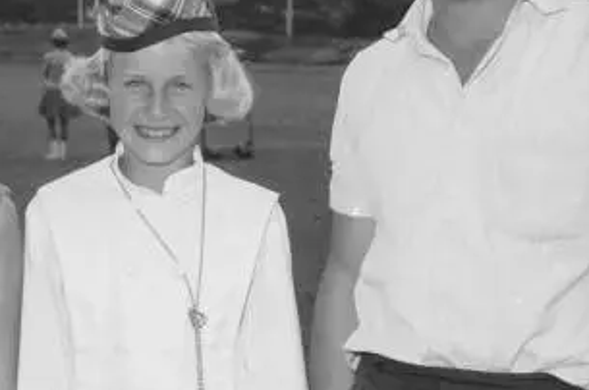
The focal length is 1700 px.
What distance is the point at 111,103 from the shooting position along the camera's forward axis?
2984 mm

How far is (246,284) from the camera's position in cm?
290

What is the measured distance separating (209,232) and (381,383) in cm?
39

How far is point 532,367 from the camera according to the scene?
110 inches

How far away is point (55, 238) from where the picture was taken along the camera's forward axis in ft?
9.38

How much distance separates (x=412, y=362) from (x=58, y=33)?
15.9 feet

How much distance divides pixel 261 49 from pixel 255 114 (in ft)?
11.9

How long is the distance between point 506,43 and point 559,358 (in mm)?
520

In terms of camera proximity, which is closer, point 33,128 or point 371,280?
point 371,280

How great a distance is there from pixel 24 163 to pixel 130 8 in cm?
1125

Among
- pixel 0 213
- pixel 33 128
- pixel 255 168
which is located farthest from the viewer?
pixel 33 128

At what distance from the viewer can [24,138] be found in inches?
607

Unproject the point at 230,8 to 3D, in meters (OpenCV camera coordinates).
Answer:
(-0.14, -0.40, 3.67)

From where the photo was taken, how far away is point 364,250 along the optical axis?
2984 mm

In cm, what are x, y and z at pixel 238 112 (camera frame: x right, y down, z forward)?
(-10, -15, 303)

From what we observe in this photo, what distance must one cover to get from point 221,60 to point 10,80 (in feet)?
26.1

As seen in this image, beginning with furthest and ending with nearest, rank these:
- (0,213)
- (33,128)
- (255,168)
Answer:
(33,128) > (255,168) > (0,213)

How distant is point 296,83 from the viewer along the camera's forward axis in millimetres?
7441

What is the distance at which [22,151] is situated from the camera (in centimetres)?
1472

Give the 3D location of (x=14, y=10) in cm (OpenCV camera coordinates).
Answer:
(-90, -59, 539)

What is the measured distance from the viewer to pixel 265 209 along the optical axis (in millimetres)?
2931
